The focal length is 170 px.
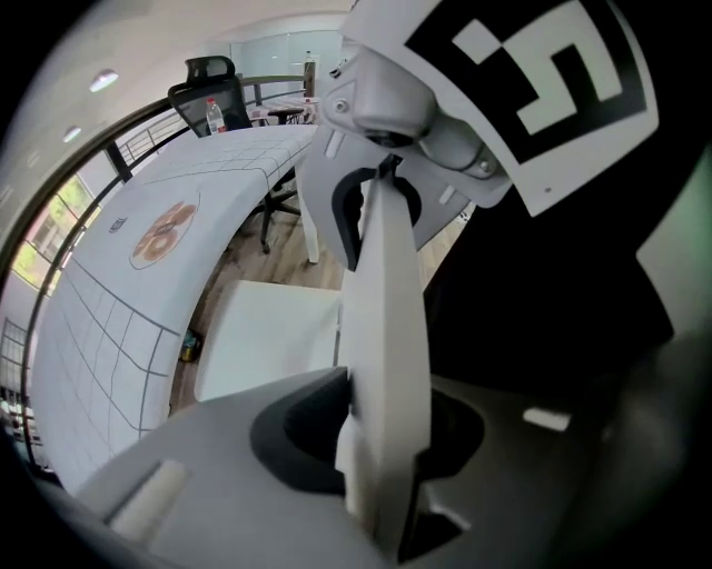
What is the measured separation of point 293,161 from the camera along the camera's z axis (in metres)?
0.35

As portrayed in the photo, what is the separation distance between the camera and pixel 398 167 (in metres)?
0.08

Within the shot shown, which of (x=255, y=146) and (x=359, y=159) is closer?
(x=359, y=159)

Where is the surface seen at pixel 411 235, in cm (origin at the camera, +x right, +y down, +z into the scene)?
(3.2, -3.1, 10.0)

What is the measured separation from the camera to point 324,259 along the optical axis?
105.8 centimetres

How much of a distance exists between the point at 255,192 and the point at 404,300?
317 mm

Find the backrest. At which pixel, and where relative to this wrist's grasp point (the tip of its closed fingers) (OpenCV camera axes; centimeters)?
[384,335], offset (0.3, -3.1, -3.9)

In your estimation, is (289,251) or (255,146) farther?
(289,251)

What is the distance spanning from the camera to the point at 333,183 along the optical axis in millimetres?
86

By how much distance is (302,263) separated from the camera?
1.02 metres

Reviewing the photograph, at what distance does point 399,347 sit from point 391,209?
8.5 cm

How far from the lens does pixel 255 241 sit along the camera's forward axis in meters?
1.06

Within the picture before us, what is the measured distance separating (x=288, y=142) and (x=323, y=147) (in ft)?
1.40

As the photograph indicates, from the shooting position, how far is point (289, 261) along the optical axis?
3.341ft

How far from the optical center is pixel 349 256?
13.3 centimetres

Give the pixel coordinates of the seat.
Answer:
(274, 335)

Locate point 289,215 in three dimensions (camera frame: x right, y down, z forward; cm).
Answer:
(-55.1, -55.4, 121.8)

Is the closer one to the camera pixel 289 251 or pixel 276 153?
pixel 276 153

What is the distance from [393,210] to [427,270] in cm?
114.7
